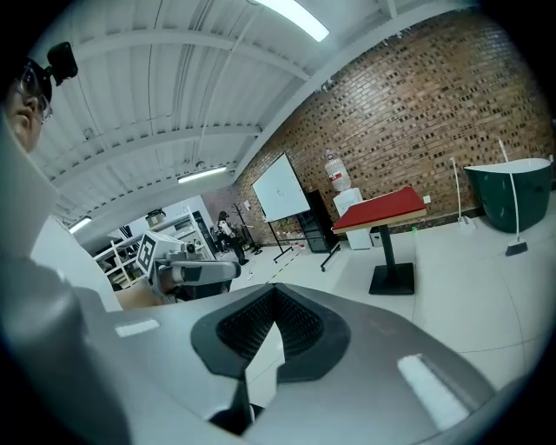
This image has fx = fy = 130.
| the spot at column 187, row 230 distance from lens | 2.9 m. |
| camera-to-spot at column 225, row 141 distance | 2.7 m. |
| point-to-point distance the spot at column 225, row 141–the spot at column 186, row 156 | 1.0 m. |
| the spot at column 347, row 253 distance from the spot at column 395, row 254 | 0.7 m. |
